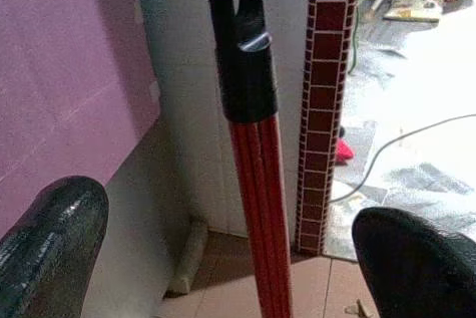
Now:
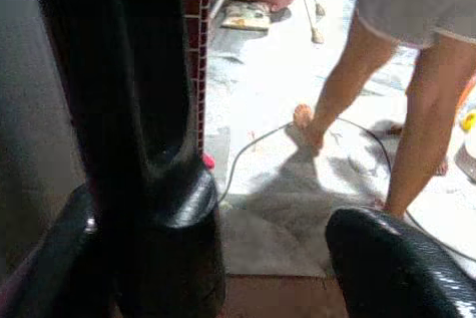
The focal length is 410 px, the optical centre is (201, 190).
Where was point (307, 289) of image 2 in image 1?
hidden
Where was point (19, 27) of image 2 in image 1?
[190, 15]
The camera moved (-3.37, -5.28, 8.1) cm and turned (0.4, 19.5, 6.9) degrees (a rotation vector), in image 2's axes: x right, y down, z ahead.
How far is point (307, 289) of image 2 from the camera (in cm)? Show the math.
In image 1: hidden, so can't triangulate
Depth: about 101.3 cm
